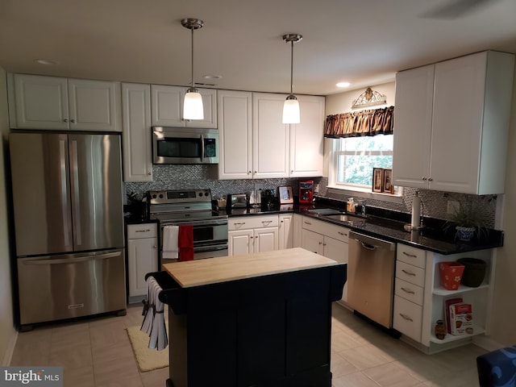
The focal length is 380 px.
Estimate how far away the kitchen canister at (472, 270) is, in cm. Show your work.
Edges: (472, 257), (472, 287)
True size ≈ 23.5 cm
Apparent size = 287 - 257 = 30 px
Depth = focal length × true size / apparent size = 380 × 23.5 / 30 = 297.7 cm
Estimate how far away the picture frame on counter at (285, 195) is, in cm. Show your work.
Edges: (285, 186), (285, 204)
True size ≈ 24.6 cm
Apparent size = 204 - 186 = 18 px
Depth = focal length × true size / apparent size = 380 × 24.6 / 18 = 519.3 cm
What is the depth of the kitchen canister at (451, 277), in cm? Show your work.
Edges: (451, 261), (451, 290)
True size ≈ 22.3 cm
Apparent size = 290 - 261 = 29 px
Depth = focal length × true size / apparent size = 380 × 22.3 / 29 = 292.2 cm
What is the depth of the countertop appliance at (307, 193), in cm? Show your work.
Edges: (306, 180), (306, 204)
True size ≈ 32.8 cm
Apparent size = 204 - 180 = 24 px
Depth = focal length × true size / apparent size = 380 × 32.8 / 24 = 519.3 cm
